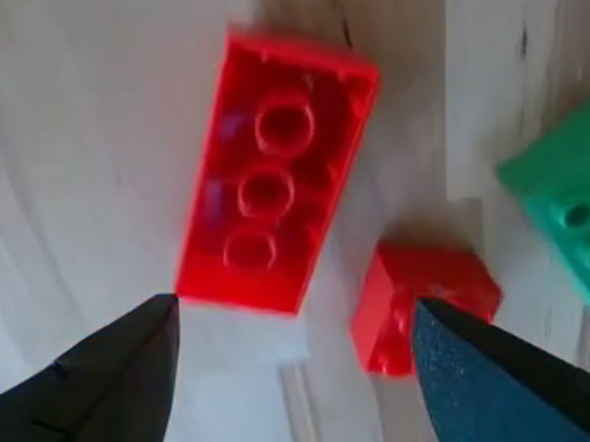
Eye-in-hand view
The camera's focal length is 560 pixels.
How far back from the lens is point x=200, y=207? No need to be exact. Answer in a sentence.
It's about 0.12 m away.

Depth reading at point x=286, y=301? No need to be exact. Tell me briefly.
0.14 m.

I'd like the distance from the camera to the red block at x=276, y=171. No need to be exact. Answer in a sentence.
It's 0.12 m away.

